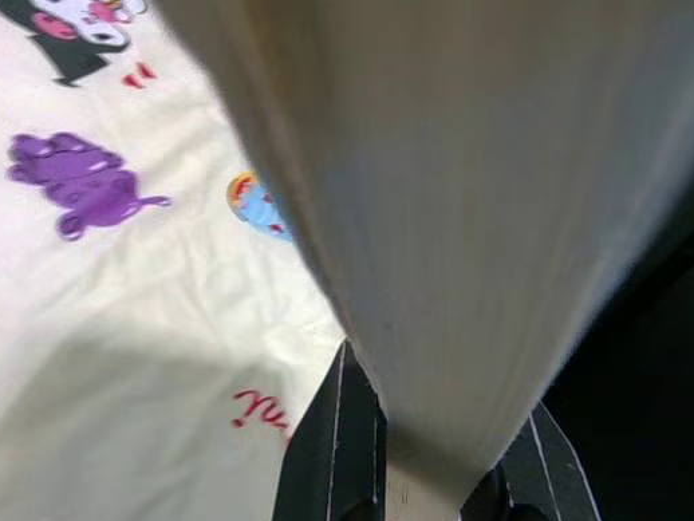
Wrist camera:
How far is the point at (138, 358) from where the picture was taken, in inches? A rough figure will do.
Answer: 13
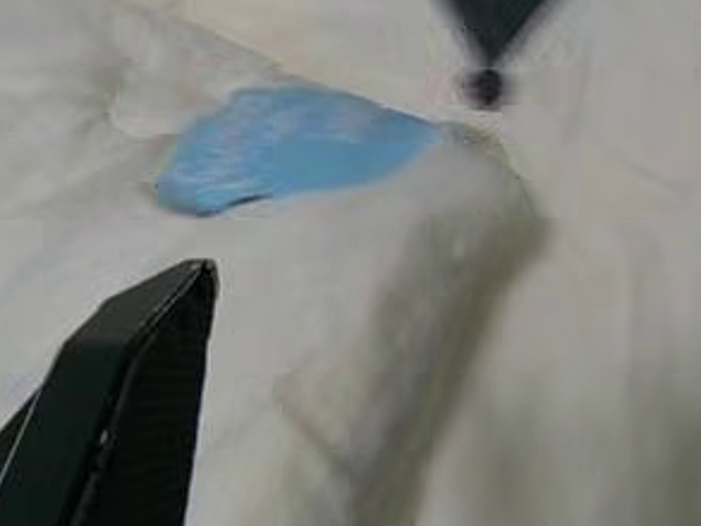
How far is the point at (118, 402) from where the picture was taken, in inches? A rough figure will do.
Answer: 3
